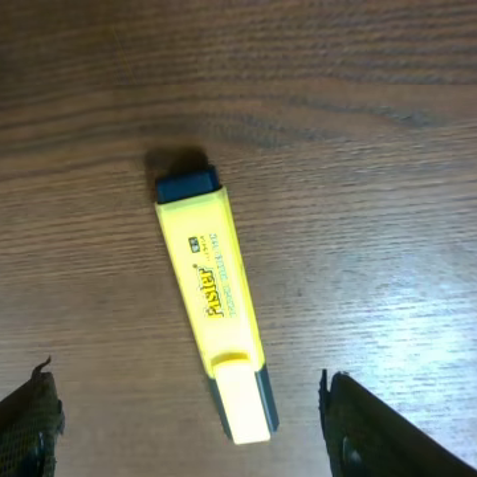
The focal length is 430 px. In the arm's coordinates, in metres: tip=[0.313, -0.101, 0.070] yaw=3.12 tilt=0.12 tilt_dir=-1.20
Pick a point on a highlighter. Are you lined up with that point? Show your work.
Highlighter: at (213, 284)
Going straight down, the gripper lands at: (202, 276)
Error right in the image: about 0.004 m
Error up in the image: about -0.003 m
Image right, in the arm's axes = (cos(yaw), sin(yaw)) = (cos(3.12), sin(3.12)) = (-1.000, 0.022)
Image up, in the arm's axes = (-sin(yaw), cos(yaw)) = (-0.022, -1.000)
Move = error right * image right + error up * image up = 0.004 * (-1.000, 0.022) + (-0.003) * (-0.022, -1.000) = (-0.004, 0.003) m
New position = tip + move = (0.313, -0.101) + (-0.004, 0.003) = (0.309, -0.098) m
Length of the move = sqrt((-0.004)^2 + 0.003^2) = 0.005 m
Lined up (within 0.02 m)? 0.005 < 0.02, so yes
